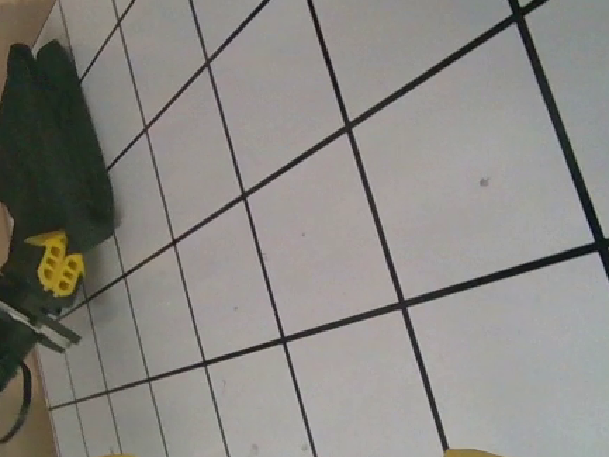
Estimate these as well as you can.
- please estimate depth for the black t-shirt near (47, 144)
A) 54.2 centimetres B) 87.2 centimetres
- A)
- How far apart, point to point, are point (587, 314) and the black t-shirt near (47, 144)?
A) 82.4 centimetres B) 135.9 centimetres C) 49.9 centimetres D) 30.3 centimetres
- C)
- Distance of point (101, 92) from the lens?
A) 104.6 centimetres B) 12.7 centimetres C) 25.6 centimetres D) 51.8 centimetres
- D)
